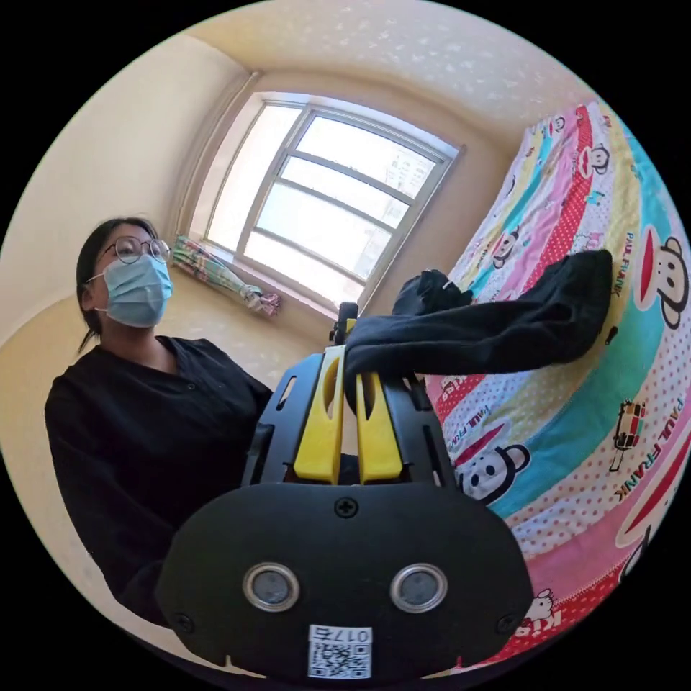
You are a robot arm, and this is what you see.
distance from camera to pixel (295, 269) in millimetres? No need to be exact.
1703

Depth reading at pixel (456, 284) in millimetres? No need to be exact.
801

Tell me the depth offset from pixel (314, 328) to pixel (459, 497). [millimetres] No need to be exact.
-1665

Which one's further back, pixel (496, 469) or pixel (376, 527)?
pixel (496, 469)

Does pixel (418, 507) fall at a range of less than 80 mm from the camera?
yes

